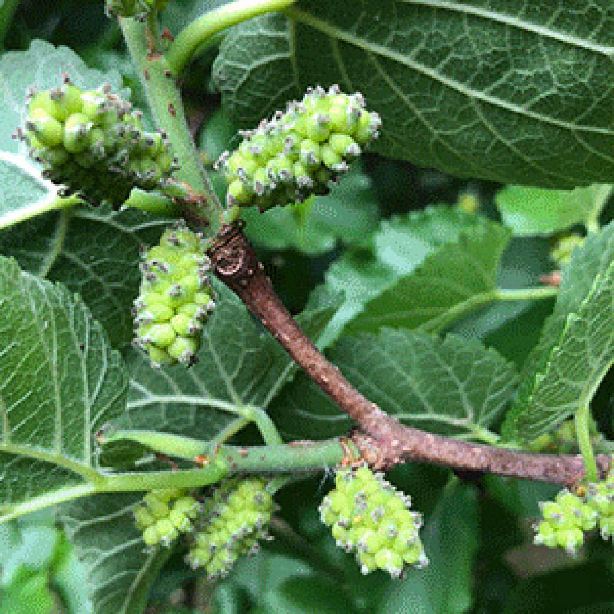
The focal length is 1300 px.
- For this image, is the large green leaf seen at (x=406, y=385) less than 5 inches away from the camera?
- No.
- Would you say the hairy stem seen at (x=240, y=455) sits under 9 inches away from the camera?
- Yes.
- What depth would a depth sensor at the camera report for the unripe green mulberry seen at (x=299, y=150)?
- 5.8 inches from the camera.
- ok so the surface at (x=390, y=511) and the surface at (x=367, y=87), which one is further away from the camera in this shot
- My answer is the surface at (x=367, y=87).
